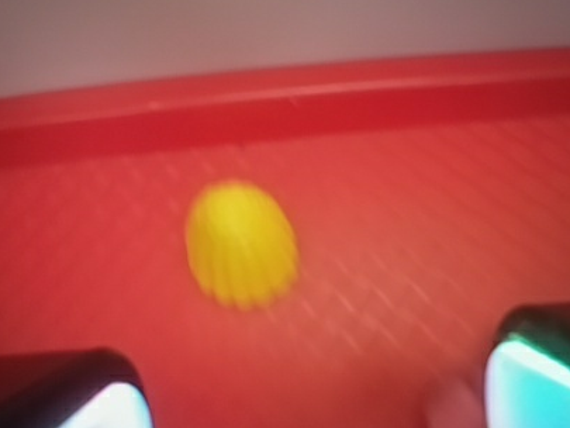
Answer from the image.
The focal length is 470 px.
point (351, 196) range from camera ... 6.0 in
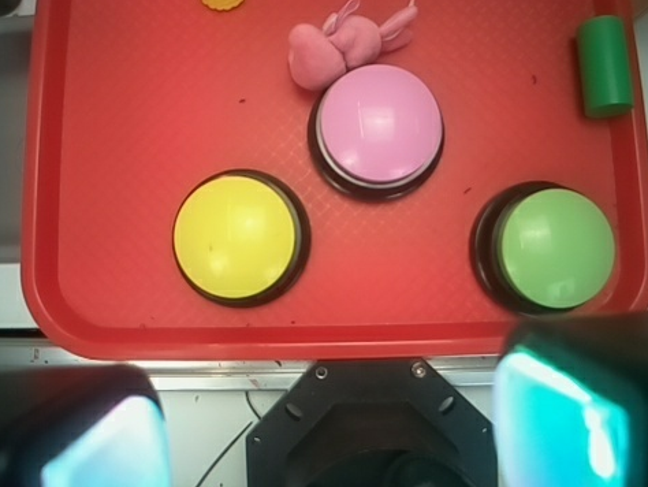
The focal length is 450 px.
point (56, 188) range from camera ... 11.7 in
